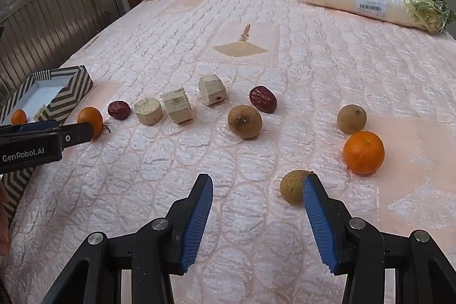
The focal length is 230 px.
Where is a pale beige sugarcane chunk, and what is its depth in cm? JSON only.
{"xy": [175, 101], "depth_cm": 18.9}
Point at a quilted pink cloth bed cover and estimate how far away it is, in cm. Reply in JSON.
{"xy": [445, 174], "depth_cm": 13.8}
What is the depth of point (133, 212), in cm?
14.5
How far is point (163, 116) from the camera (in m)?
0.216
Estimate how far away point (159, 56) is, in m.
0.301
